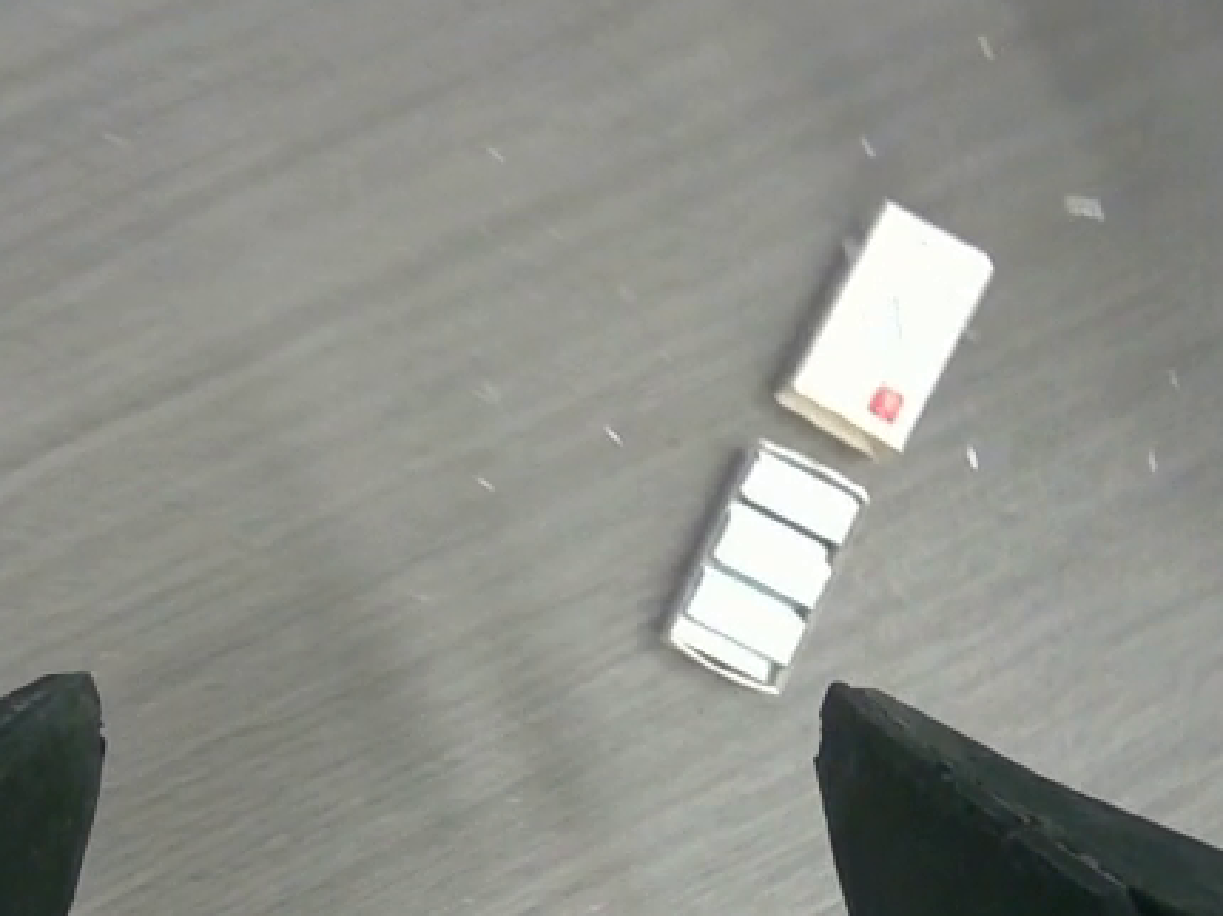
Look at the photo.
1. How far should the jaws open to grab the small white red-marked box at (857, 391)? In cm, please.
3.3 centimeters
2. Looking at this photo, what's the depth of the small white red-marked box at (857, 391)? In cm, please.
30.2 centimeters
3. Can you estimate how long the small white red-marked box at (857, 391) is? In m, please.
0.058 meters
